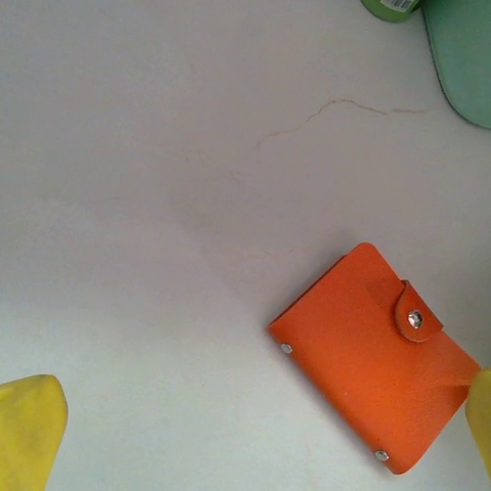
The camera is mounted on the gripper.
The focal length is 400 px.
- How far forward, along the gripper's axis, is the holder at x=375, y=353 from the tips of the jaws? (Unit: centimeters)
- Approx. 9.6 centimeters
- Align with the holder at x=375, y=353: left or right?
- Right
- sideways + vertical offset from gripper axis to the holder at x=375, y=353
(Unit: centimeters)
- 5.9 centimeters right / 7.1 centimeters down
